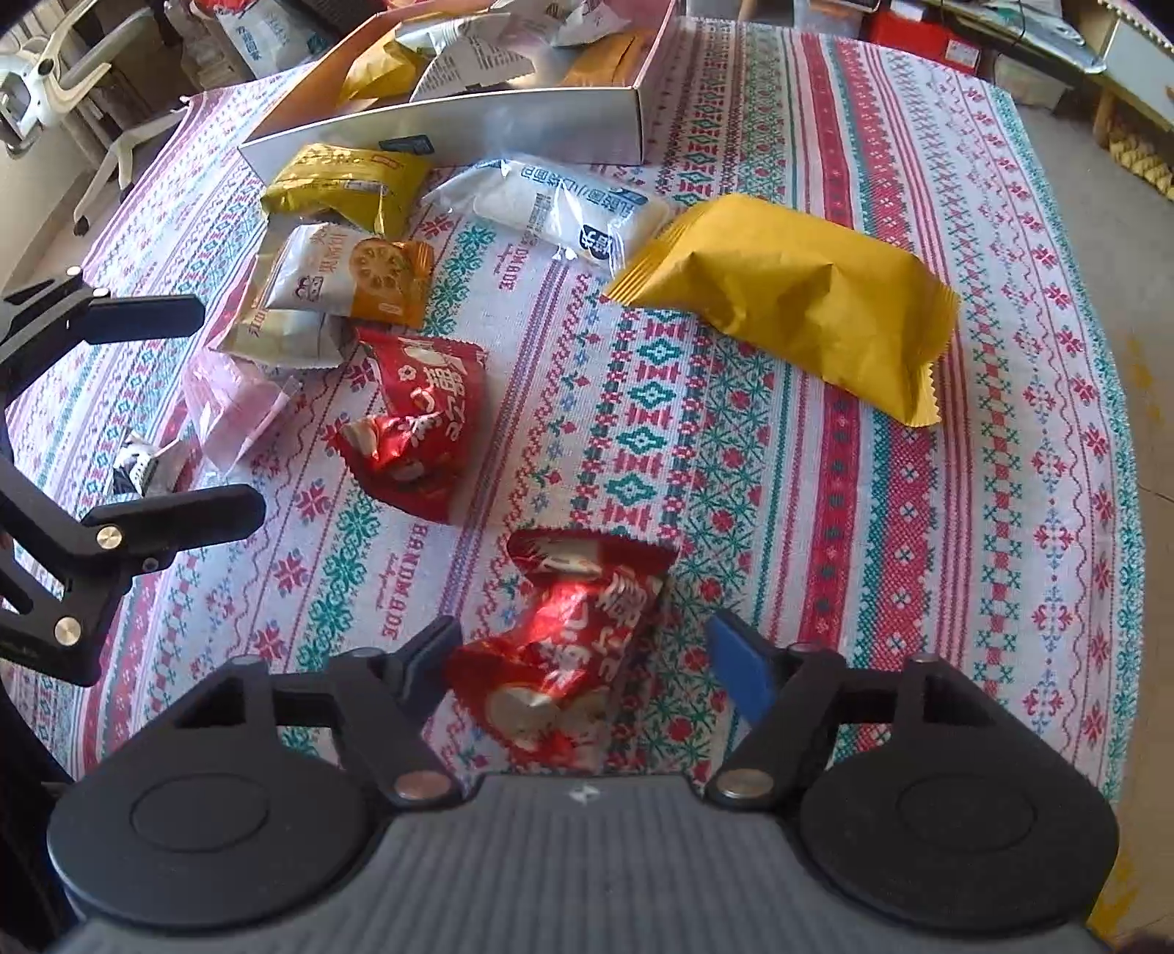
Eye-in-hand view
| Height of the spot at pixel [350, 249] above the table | 2.7cm |
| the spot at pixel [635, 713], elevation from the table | 0.0cm |
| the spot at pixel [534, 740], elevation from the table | 3.8cm |
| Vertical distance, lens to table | 16.8cm |
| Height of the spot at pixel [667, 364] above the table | 0.0cm |
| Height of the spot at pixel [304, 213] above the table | 3.0cm |
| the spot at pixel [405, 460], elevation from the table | 2.5cm |
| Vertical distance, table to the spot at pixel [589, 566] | 3.9cm |
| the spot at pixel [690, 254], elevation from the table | 3.6cm |
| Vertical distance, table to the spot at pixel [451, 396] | 2.4cm |
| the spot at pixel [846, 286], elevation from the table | 4.4cm |
